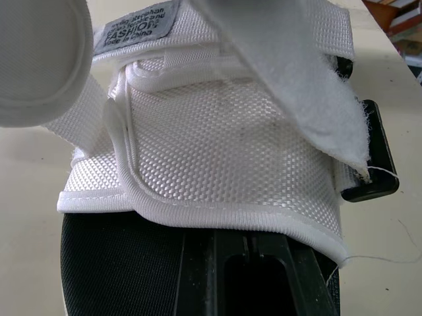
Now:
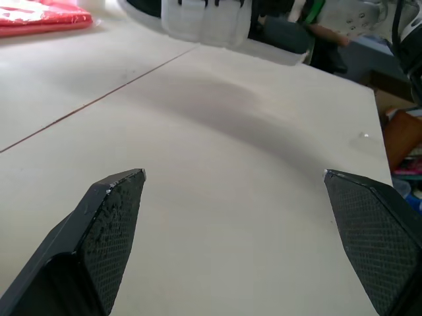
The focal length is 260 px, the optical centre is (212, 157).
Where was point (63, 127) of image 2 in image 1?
out of view
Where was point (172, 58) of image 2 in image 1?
out of view
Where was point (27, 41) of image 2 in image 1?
out of view
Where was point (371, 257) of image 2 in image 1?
on the gripper
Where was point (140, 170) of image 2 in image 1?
on the gripper
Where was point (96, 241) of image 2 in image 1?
on the gripper
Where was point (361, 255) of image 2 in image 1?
on the gripper
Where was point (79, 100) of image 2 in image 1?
out of view
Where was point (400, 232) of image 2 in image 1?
on the gripper
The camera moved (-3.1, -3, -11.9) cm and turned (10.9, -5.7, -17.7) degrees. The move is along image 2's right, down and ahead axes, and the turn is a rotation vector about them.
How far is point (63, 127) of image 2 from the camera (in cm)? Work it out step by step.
Match in image 1: out of view, so can't triangulate
Depth by eye ≈ 28.8 cm
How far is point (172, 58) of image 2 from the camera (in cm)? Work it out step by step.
Match in image 1: out of view, so can't triangulate
Depth by eye ≈ 49.3 cm
